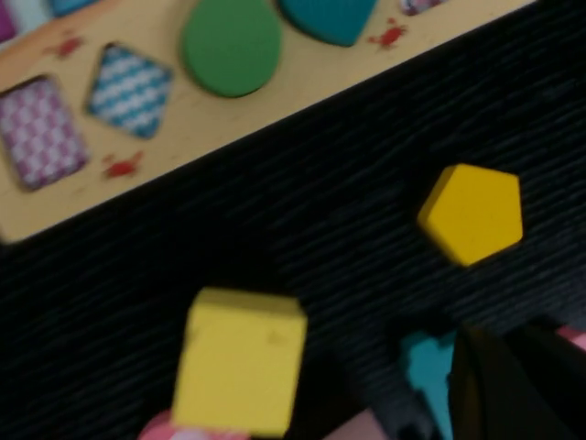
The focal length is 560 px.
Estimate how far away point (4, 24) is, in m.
0.21
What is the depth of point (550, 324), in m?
0.24
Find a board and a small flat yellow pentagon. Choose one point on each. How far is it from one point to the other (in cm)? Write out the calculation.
Board: at (228, 127), depth ≈ 22.5 cm
Small flat yellow pentagon: at (471, 212), depth ≈ 20.2 cm
Offset in the image plane ≈ 9.7 cm
Depth offset = 22.5 - 20.2 = 2.3 cm
Straight-line distance = sqrt(offset in the image plane^2 + depth offset^2) = sqrt(9.7^2 + 2.3^2) = 10.0 cm
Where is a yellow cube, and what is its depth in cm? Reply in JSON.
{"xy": [239, 361], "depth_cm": 18.7}
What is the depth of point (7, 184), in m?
0.21
